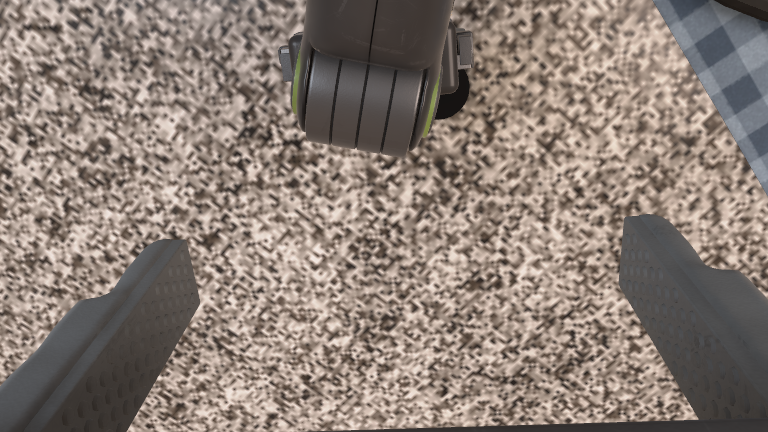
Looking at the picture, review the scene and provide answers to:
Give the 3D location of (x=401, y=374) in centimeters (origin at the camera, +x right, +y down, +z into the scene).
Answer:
(1.9, 17.2, 67.9)

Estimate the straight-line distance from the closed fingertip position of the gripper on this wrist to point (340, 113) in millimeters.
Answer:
158

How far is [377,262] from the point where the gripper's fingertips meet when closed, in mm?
464

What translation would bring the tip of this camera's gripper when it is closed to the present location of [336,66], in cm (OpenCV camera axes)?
(-2.8, -8.3, 13.7)

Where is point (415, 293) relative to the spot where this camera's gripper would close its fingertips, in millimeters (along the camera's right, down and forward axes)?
(27, 67, 475)

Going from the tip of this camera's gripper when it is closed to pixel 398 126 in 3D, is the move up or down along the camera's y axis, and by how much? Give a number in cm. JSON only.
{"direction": "up", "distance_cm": 5.6}

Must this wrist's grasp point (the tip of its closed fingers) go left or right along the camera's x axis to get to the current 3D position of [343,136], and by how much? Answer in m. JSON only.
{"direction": "left", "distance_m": 0.025}

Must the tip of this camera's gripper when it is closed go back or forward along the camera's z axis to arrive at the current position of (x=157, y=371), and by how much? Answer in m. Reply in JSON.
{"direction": "back", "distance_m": 0.022}

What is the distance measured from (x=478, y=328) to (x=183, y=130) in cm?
35.3

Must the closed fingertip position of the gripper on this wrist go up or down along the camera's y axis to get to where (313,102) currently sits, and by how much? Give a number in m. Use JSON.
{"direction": "up", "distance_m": 0.067}

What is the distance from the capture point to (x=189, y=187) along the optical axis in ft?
1.98

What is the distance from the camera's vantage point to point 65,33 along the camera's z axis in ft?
1.80

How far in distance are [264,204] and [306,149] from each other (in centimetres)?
7.1

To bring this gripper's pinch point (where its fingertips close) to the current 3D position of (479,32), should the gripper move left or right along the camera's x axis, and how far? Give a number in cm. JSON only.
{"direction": "right", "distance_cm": 7.7}

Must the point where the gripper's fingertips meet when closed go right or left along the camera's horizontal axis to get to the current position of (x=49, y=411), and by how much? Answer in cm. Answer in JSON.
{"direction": "left", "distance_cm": 6.0}

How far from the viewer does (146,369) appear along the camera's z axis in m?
0.14

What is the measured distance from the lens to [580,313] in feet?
2.10

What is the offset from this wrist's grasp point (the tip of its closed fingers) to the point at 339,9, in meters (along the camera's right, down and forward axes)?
(-0.024, -0.101, 0.107)

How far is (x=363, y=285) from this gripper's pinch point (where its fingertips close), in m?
0.48

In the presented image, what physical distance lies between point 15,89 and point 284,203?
0.867 ft
